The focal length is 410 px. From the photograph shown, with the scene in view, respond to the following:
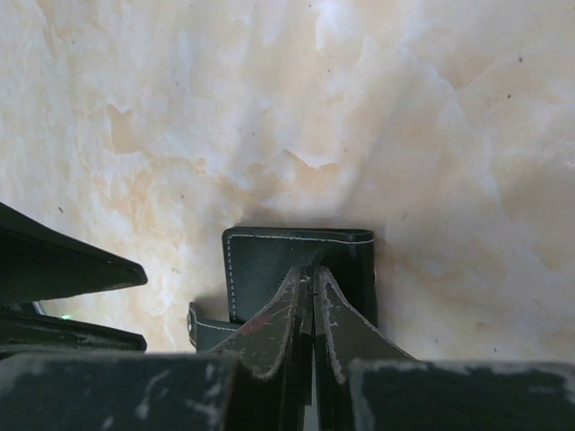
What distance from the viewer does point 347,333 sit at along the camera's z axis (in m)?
0.085

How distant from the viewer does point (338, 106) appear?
5.78 inches

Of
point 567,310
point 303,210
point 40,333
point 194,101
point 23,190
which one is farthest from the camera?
point 23,190

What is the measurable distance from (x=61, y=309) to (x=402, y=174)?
358 mm

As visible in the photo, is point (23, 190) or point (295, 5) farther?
point (23, 190)

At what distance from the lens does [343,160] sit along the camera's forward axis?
149mm

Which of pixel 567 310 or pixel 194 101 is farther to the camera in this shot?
pixel 194 101

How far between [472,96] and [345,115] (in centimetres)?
4.5

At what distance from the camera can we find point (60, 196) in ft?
1.116

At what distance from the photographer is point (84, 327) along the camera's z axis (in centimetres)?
14.7

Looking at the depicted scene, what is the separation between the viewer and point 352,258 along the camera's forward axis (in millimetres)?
140

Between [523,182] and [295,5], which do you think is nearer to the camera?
[523,182]

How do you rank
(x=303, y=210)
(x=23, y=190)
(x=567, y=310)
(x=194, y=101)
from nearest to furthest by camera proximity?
(x=567, y=310) → (x=303, y=210) → (x=194, y=101) → (x=23, y=190)

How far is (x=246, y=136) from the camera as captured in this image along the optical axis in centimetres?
18.2

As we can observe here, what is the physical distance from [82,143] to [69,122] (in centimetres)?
2.3

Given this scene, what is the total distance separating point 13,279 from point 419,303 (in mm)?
154

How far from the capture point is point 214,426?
31mm

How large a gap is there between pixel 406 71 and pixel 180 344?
20.0cm

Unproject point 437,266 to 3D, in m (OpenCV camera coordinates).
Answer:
(0.049, 0.017, 0.130)

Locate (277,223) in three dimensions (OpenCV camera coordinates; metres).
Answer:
(-0.004, 0.003, 0.178)

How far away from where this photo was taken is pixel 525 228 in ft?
0.360

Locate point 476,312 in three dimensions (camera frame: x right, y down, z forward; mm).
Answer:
(59, 30, 123)

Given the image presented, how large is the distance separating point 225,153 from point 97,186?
0.139 m
